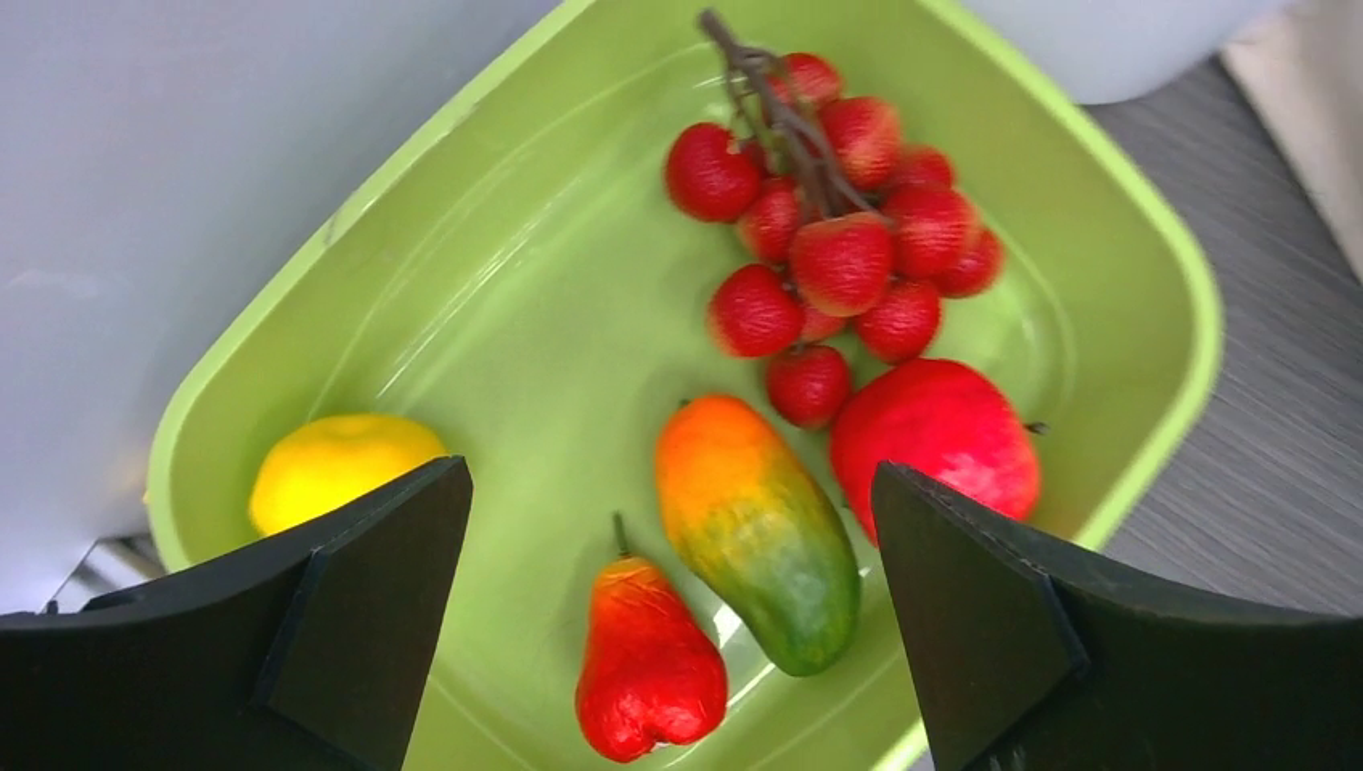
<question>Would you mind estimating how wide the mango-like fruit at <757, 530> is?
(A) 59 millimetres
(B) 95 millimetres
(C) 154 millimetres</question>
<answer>A</answer>
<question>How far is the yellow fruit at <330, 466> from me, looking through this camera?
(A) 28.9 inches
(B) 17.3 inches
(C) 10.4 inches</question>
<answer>C</answer>
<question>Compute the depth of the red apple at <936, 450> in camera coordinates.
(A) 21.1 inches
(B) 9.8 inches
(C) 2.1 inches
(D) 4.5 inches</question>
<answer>B</answer>
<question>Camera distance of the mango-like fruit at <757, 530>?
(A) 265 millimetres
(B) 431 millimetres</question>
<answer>A</answer>
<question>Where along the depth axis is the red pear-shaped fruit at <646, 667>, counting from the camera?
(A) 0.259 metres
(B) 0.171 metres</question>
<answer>A</answer>
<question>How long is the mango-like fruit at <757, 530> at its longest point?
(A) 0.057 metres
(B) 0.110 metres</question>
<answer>B</answer>
